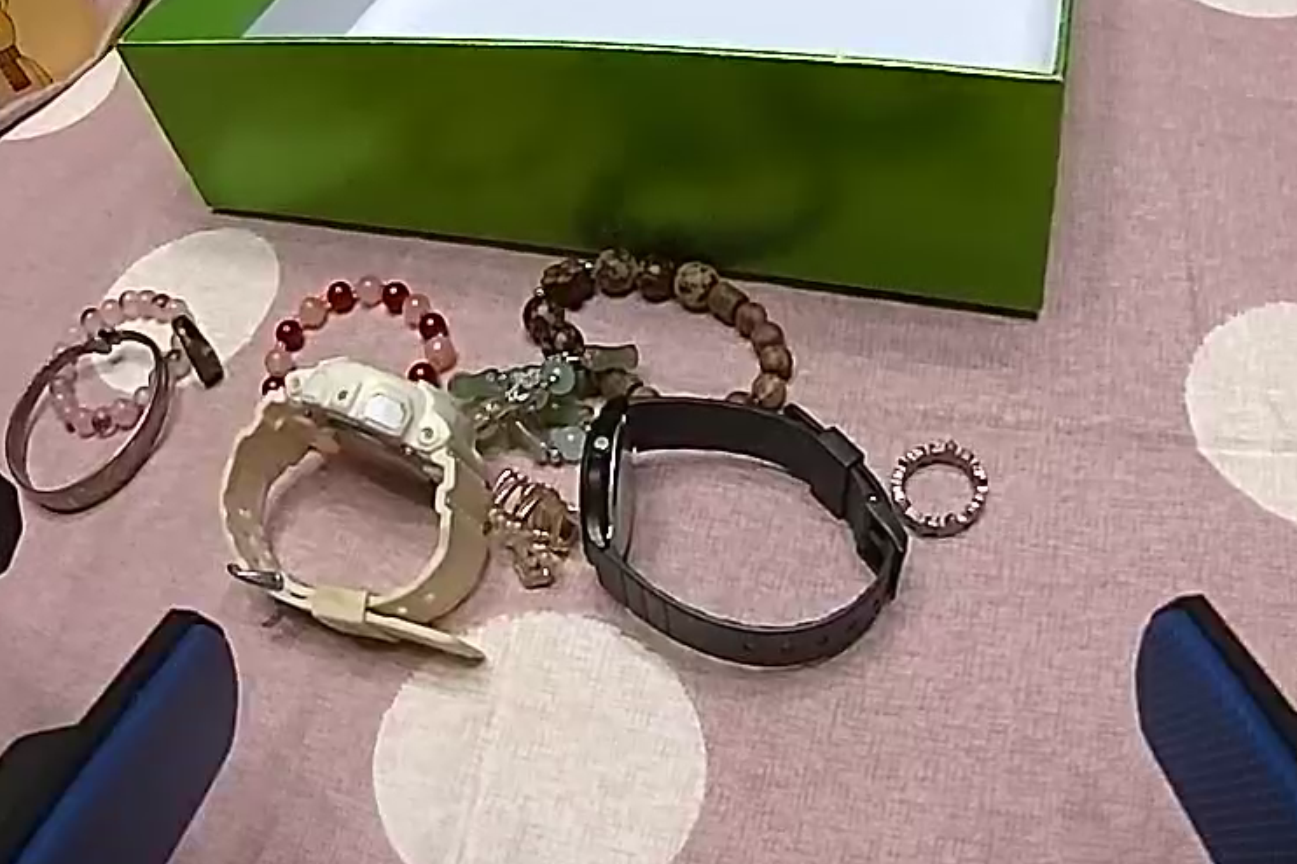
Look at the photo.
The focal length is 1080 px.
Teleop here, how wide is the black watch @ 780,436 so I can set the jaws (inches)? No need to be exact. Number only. 3
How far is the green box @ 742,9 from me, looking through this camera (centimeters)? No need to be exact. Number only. 37
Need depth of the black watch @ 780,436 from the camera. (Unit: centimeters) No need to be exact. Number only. 24
